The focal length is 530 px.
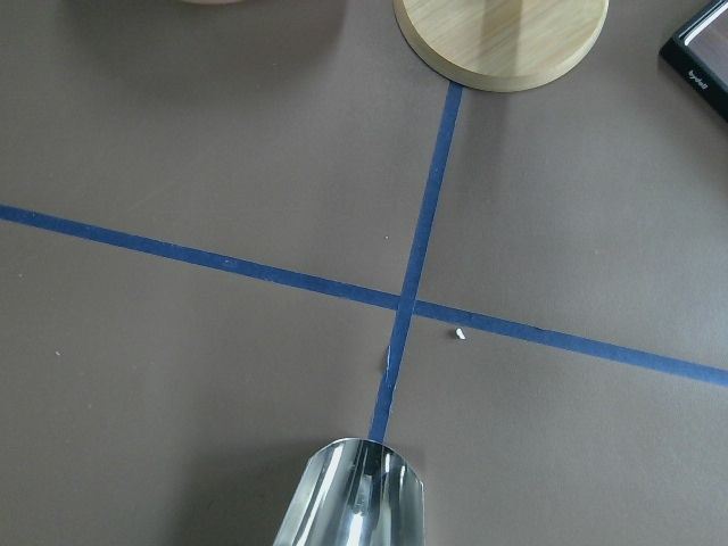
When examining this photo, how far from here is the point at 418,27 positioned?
36.0cm

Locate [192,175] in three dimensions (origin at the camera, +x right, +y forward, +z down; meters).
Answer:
(-0.118, 0.360, -0.065)

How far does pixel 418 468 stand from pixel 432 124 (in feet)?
0.749

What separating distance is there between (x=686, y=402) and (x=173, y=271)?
345 mm

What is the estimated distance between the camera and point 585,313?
345 mm

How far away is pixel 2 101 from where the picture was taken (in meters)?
0.368

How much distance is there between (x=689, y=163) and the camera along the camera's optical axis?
357 millimetres

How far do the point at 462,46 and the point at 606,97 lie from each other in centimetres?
10.7

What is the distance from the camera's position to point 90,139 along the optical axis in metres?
0.364

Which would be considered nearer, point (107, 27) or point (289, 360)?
point (289, 360)

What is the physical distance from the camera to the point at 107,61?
1.218 feet

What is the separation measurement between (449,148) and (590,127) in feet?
0.322

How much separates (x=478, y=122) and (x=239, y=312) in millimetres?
208

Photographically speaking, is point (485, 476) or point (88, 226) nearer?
point (485, 476)

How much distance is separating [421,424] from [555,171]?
192mm

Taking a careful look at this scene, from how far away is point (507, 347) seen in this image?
0.342 m

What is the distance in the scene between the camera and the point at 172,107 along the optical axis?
366 millimetres

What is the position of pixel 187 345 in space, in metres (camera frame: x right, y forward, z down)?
(-0.117, 0.345, 0.048)

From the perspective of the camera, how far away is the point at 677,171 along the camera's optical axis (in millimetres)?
357

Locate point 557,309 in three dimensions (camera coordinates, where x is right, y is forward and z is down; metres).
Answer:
(0.126, 0.345, 0.025)
